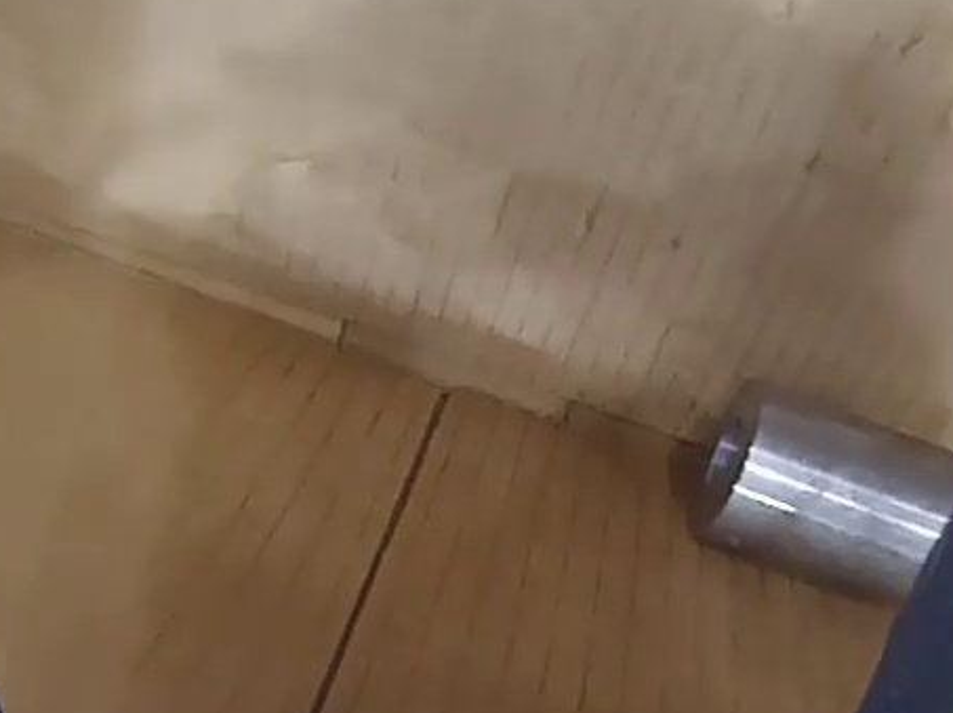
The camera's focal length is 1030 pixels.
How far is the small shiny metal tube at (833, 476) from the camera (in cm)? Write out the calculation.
Physical size: about 3.7 cm
Edges: (799, 572), (853, 420)
Size in the image = sqrt((853 - 799)^2 + (572 - 420)^2) = 161 px
Depth = focal length * physical size / size in the image = 1030 * 3.7 / 161 = 23.7 cm
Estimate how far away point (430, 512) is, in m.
0.226
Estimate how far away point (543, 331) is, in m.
0.251
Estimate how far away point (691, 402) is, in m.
0.255
